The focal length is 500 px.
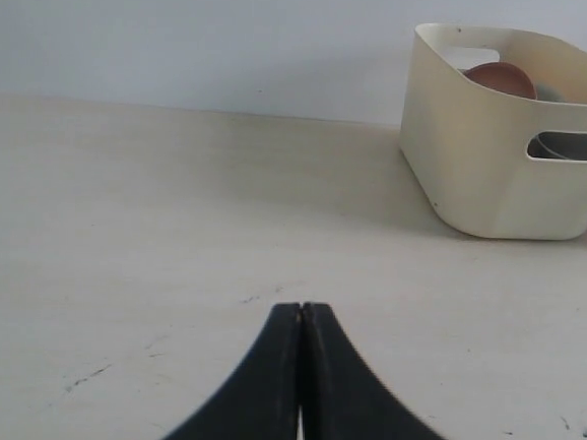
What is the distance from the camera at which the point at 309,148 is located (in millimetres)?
601

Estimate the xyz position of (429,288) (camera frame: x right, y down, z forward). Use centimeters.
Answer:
(11.1, 5.6, 41.1)

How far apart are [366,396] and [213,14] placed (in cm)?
60.0

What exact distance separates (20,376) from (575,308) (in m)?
0.404

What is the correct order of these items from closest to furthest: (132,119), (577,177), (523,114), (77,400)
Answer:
1. (77,400)
2. (523,114)
3. (577,177)
4. (132,119)

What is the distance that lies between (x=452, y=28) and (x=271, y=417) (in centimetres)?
60.1

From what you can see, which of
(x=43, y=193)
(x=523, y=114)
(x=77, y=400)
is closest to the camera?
(x=77, y=400)

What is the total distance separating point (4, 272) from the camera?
387 mm

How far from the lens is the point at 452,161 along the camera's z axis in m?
0.457

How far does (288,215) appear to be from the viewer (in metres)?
0.480

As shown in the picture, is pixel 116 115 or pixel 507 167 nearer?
pixel 507 167

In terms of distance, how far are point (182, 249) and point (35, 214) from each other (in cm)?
14.0

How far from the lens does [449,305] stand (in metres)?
0.396

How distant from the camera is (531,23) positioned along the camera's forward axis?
61.2 cm

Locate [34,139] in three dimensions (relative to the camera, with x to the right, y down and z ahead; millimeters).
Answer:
(-289, -90, 565)

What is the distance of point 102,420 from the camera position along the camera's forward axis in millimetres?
295

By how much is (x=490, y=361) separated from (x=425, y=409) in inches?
2.68

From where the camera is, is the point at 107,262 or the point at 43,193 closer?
the point at 107,262

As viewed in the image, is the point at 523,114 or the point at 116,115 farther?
the point at 116,115

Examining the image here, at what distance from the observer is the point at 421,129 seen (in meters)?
0.524

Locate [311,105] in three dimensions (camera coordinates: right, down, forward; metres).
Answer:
(0.024, -0.155, 0.668)

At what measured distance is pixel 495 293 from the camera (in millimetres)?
412
